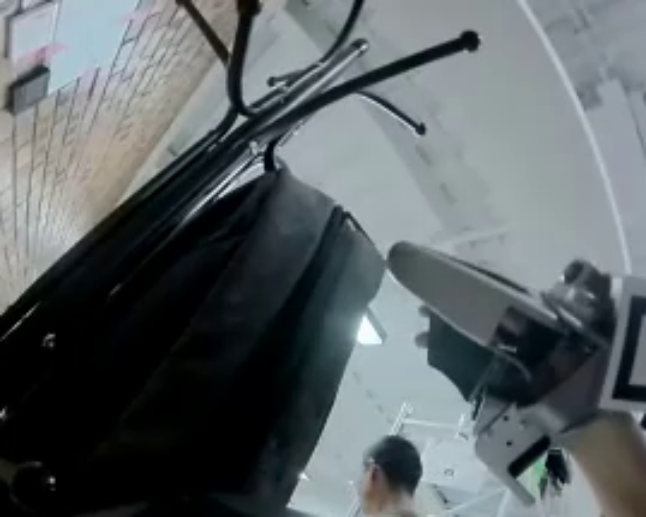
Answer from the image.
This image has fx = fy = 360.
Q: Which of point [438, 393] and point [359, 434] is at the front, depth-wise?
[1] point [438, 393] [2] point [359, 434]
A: [1] point [438, 393]
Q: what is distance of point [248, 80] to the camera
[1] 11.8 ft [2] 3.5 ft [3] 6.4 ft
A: [3] 6.4 ft
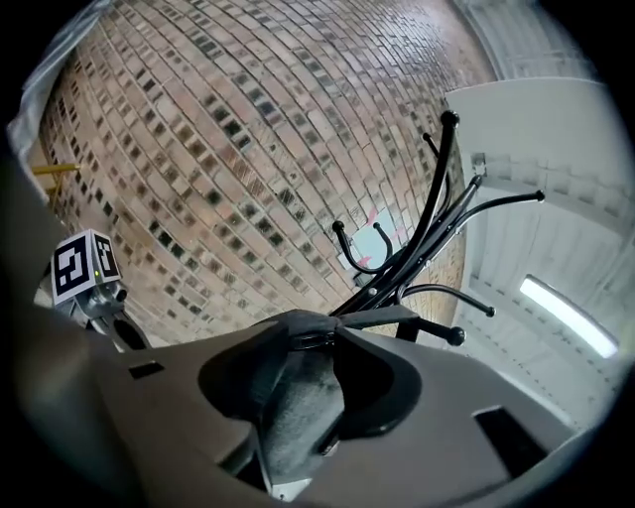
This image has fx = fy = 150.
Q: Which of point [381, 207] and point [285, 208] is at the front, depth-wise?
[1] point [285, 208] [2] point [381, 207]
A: [1] point [285, 208]
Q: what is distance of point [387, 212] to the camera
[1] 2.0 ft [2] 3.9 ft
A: [1] 2.0 ft
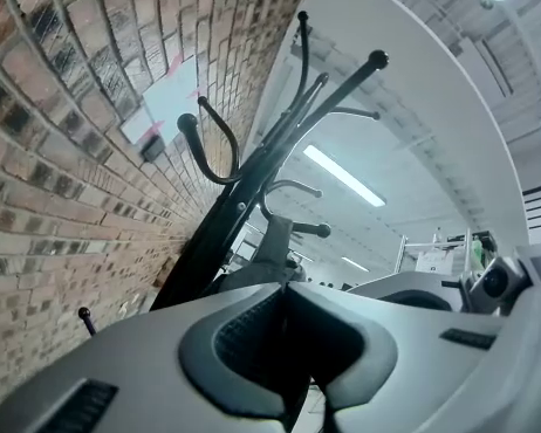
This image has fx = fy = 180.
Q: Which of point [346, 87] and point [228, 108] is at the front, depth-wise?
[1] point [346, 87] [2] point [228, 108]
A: [1] point [346, 87]
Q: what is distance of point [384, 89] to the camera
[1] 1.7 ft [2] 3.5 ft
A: [2] 3.5 ft
